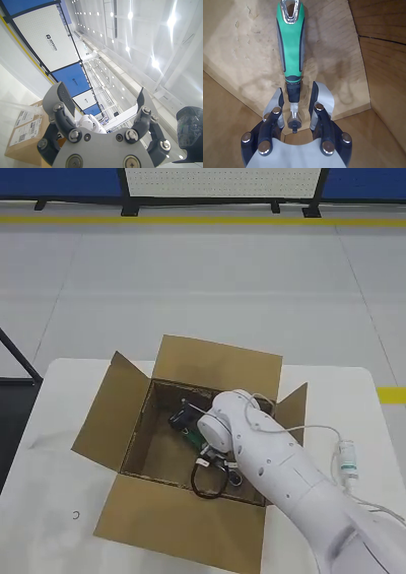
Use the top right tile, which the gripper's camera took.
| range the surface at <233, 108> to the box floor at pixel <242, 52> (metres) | 0.103 |
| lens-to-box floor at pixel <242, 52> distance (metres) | 0.115 |
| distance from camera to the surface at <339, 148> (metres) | 0.061 |
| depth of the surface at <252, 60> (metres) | 0.121 |
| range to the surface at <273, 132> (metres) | 0.067 |
